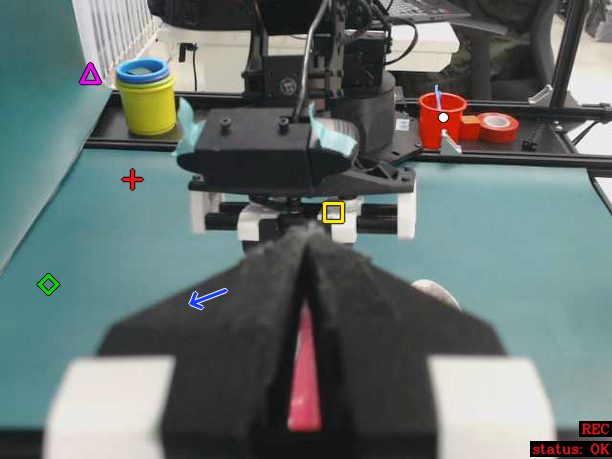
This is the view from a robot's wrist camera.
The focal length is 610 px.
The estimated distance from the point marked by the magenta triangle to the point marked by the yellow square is 62.3 centimeters.
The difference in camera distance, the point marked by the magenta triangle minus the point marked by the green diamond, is 27.0 centimeters.
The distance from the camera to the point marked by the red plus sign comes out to 73.8 centimeters.
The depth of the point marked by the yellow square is 34.7 centimeters.
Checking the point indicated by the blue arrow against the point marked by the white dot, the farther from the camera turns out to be the point marked by the white dot.
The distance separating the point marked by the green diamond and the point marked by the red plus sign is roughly 19.9 centimeters.
